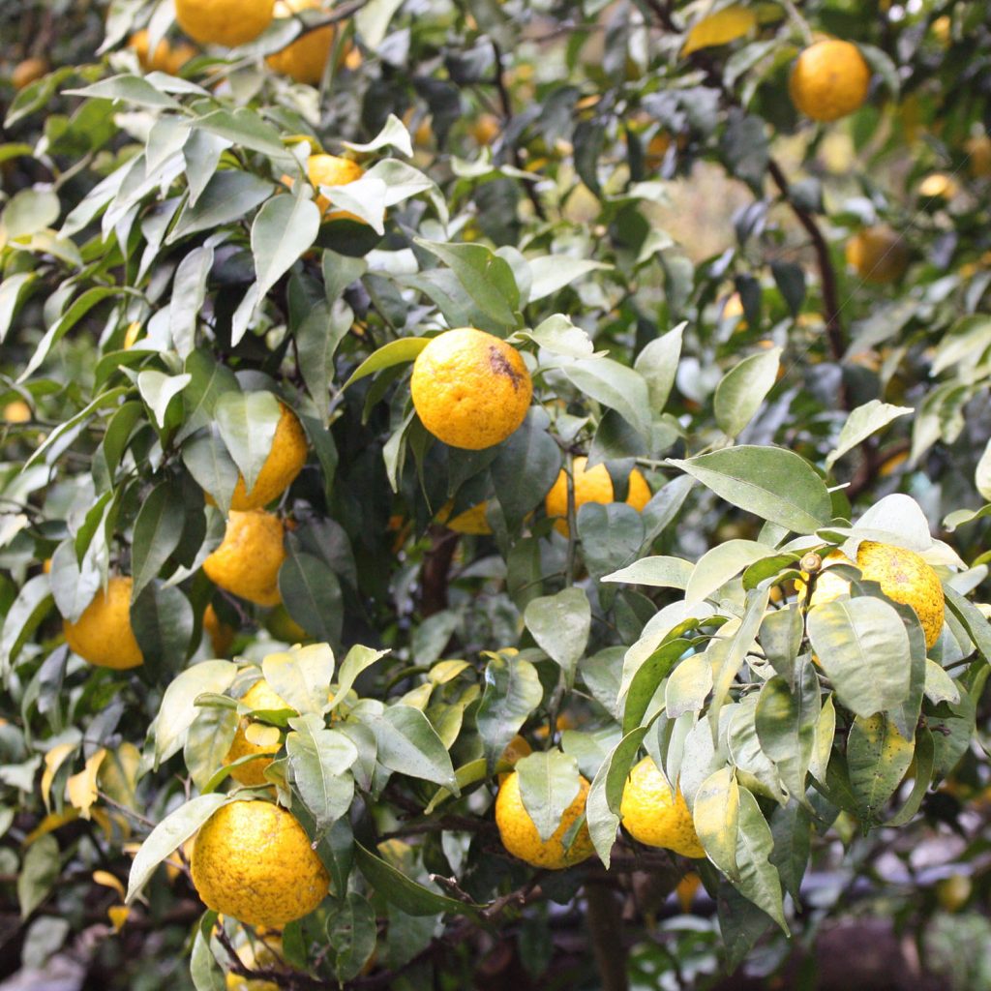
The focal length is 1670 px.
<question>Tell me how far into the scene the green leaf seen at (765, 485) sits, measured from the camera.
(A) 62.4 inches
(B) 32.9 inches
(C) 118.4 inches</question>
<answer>(B)</answer>
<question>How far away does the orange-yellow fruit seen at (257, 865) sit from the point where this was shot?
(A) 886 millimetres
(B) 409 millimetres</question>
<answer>(A)</answer>
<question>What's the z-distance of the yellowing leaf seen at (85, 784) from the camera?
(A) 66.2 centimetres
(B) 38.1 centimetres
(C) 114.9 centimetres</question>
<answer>(C)</answer>
